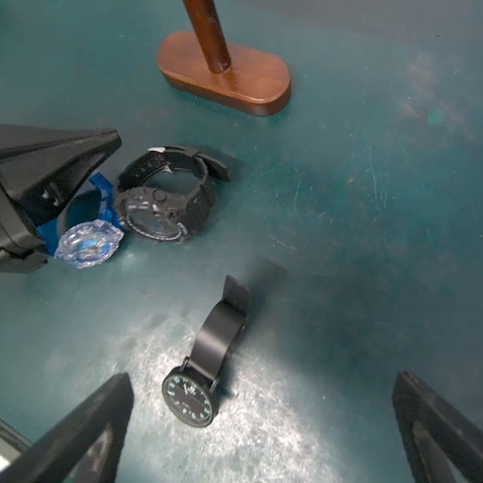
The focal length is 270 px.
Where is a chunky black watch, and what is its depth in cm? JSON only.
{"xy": [163, 215], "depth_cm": 17.9}
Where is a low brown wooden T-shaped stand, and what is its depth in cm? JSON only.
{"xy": [241, 77], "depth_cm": 23.2}
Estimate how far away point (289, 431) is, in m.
0.19
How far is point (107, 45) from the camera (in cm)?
28.4
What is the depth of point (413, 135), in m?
0.22
